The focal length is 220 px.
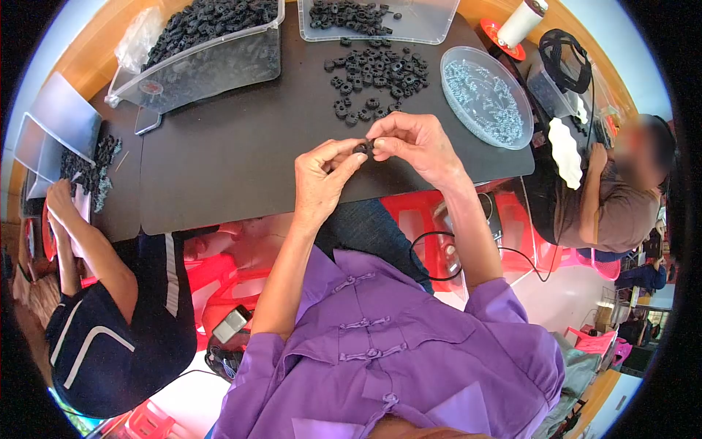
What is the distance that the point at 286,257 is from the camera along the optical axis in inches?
10.73

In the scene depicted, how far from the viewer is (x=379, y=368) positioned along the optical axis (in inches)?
7.89

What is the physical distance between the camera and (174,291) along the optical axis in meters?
0.458

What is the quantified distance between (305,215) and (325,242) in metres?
0.204

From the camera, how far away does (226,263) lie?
98.0cm

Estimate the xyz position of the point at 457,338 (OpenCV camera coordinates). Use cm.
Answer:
(14.7, 16.5, 22.1)

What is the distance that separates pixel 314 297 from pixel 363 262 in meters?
0.121

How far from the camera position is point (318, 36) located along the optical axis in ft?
1.089

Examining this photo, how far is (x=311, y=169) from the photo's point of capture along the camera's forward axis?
0.248m

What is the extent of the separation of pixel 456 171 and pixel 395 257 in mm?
252

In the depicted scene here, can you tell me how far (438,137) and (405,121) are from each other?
0.039 meters

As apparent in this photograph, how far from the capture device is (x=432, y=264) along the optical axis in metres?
0.609

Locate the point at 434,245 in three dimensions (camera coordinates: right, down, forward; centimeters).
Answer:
(26.9, 10.4, 60.3)

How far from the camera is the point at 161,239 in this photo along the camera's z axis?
492 millimetres

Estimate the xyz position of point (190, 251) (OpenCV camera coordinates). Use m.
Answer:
(-0.674, 0.190, 0.818)

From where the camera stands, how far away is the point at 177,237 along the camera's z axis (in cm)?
55.2

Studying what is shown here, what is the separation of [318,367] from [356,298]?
0.551 ft
